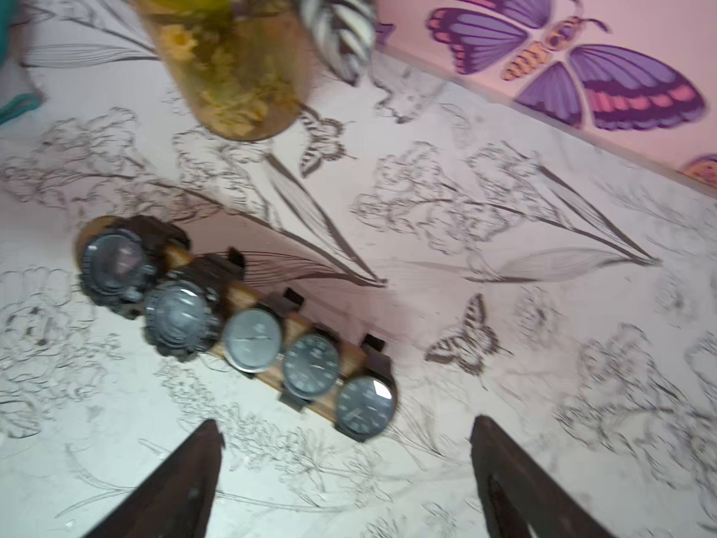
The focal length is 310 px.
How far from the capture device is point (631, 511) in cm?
30.3

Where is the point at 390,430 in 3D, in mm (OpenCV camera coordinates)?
(29, 139, 290)

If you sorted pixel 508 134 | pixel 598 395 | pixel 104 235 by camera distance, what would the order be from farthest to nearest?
pixel 508 134
pixel 598 395
pixel 104 235

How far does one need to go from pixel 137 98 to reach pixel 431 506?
0.497m

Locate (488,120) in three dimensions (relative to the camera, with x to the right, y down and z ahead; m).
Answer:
(0.168, -0.180, 0.403)

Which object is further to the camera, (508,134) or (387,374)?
(508,134)

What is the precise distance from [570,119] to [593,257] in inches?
7.73

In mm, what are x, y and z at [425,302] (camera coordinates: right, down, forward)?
(69, 32, 326)

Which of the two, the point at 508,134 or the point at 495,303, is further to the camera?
the point at 508,134

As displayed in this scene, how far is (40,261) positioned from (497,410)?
0.459 metres

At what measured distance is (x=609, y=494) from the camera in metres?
0.304

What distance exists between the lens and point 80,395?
25.9 centimetres

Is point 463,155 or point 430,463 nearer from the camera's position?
point 430,463

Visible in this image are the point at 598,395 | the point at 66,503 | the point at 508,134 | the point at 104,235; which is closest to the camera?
the point at 104,235

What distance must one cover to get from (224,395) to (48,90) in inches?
14.64

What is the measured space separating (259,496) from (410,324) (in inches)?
7.69

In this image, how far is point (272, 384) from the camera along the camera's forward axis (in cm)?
21.3

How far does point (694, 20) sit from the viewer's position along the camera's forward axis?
1.034 feet

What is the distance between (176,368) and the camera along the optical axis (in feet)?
0.904

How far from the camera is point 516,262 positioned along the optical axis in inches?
13.94

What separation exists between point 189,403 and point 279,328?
0.446 feet

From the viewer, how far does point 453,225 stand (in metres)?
0.355

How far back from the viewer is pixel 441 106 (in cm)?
39.8
